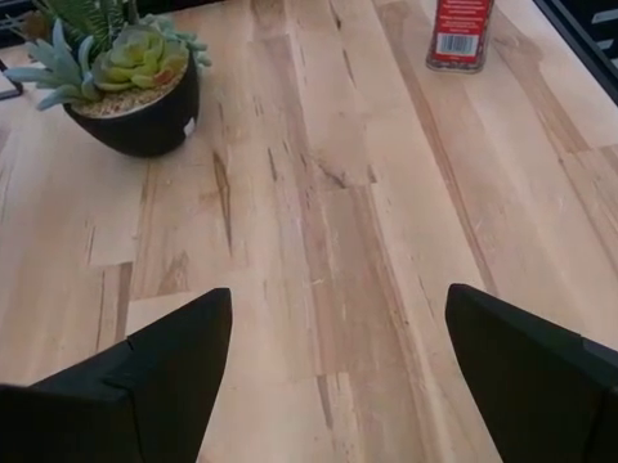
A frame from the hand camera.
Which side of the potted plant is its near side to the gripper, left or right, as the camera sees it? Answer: right
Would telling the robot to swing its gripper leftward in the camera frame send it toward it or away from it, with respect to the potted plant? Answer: toward it
